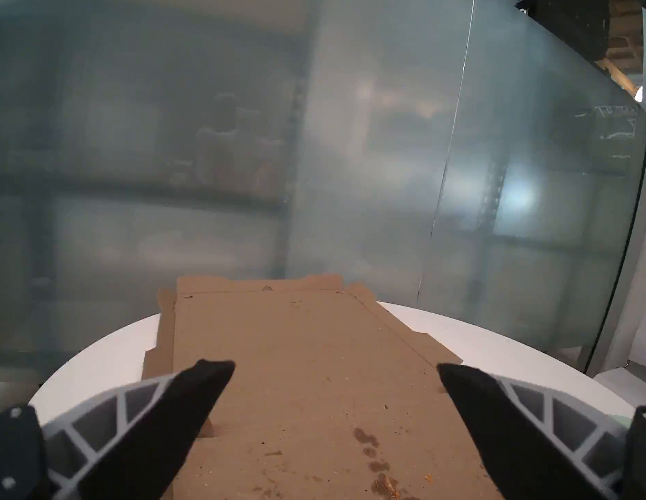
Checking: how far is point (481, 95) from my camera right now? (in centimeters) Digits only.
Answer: 98.9
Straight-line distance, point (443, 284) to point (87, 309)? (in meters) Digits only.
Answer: 1.044
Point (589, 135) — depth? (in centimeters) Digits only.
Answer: 120.0
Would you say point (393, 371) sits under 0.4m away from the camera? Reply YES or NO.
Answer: NO
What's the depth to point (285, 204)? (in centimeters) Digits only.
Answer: 88.8
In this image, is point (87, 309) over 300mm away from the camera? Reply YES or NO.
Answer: YES
